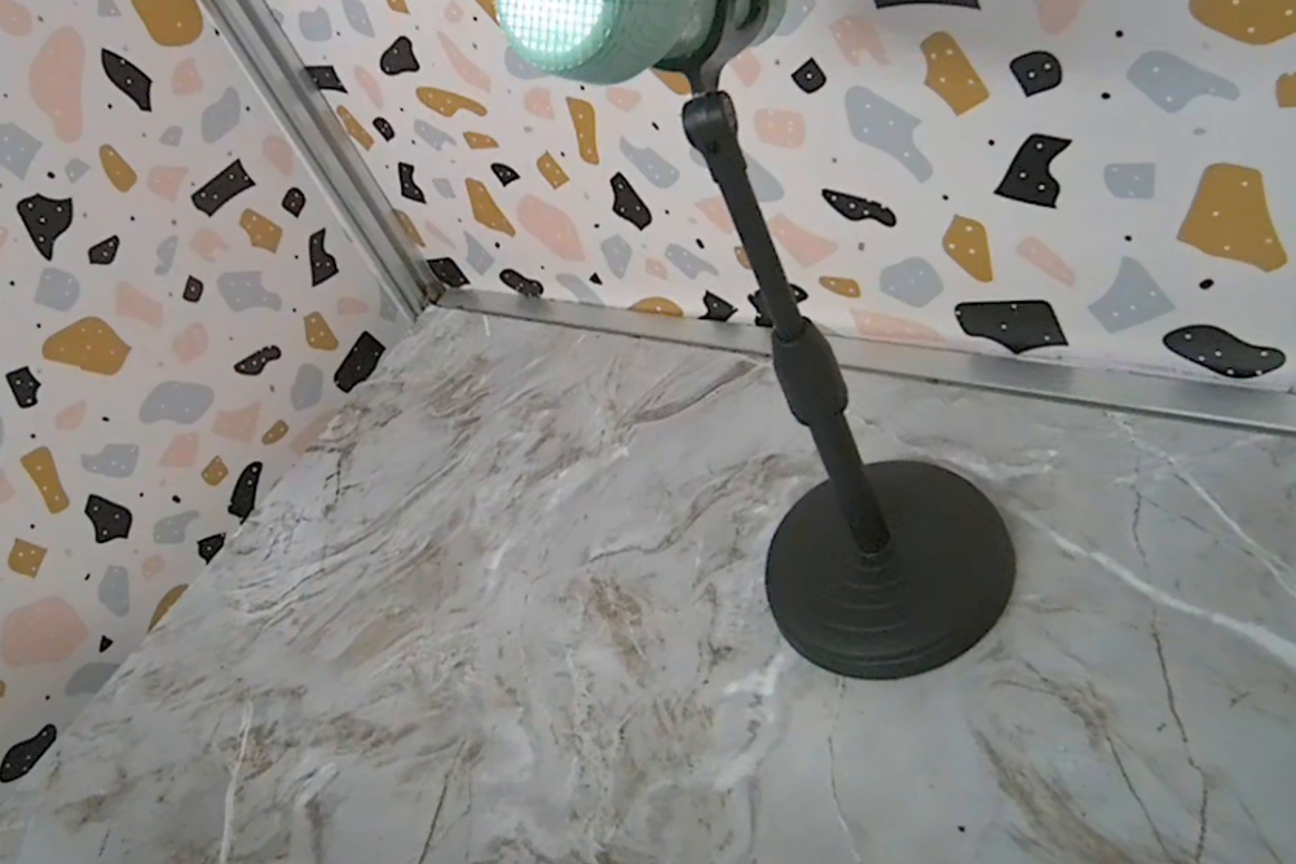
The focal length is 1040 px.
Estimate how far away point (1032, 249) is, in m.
0.54
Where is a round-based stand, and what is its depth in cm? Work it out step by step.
Position in the image: (889, 614)
Edges: (772, 609), (1008, 532)
Apparent size = √((1008 − 772)² + (609 − 532)²) = 248 px
True size ≈ 11.3 cm
Distance = focal length × true size / apparent size = 1040 × 11.3 / 248 = 47.4 cm
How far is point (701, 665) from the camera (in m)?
0.53
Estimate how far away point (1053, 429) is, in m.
0.52
